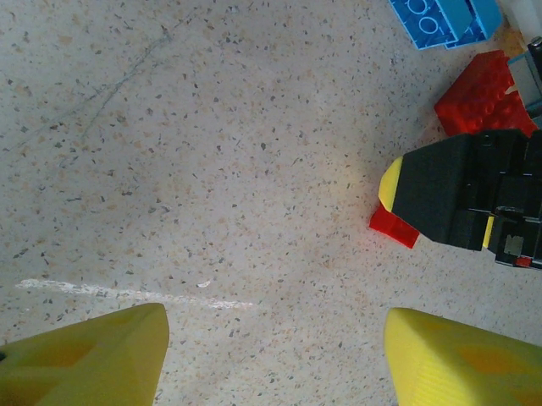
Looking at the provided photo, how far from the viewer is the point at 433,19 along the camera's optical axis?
0.209m

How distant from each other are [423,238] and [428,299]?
67 mm

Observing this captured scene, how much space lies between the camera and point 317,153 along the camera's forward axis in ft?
0.716

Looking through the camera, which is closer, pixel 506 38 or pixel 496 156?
pixel 496 156

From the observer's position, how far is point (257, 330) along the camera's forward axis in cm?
22.8

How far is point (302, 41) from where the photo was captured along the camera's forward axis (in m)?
0.196

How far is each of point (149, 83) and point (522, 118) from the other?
0.909ft

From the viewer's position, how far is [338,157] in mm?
226

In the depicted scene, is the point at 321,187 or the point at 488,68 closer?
the point at 321,187

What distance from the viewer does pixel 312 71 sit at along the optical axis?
204 millimetres

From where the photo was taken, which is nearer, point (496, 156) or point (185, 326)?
point (496, 156)

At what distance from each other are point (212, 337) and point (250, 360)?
0.123 feet

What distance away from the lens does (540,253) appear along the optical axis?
0.147m

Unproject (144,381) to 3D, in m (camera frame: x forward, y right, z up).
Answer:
(0.079, -0.031, -0.044)

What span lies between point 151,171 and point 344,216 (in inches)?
5.38

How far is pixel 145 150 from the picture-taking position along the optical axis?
0.561ft

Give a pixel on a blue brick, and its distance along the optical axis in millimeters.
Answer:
(440, 20), 212 millimeters

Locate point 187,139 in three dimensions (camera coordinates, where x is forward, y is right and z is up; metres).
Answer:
(0.179, -0.045, 0.035)
